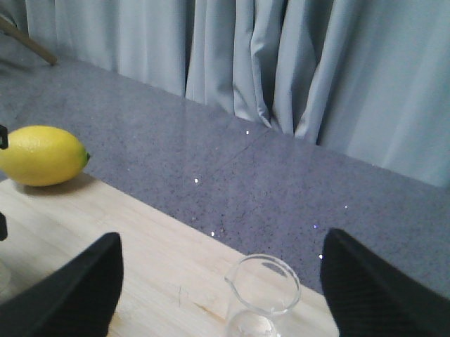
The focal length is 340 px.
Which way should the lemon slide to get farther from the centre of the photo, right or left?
left
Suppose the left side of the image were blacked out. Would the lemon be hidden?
yes
